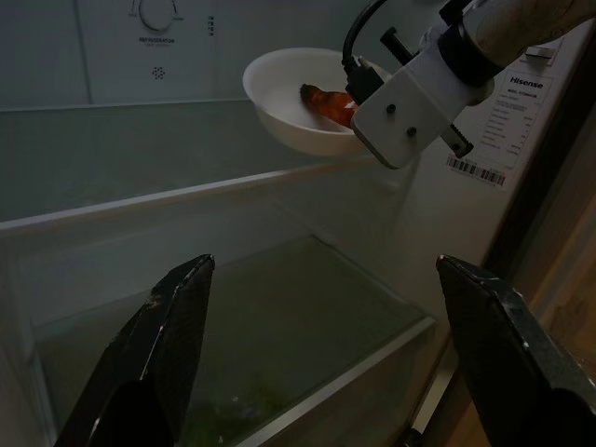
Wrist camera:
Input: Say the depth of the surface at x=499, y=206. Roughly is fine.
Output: 42 centimeters.
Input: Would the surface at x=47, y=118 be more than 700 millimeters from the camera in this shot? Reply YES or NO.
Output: NO.
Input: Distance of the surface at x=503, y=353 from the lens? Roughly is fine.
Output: 8 centimeters.
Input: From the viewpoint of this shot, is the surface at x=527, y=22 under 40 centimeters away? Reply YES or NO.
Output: YES.
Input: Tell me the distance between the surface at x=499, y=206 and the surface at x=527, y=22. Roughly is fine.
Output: 24 centimeters.
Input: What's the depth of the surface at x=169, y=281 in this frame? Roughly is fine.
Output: 9 centimeters.
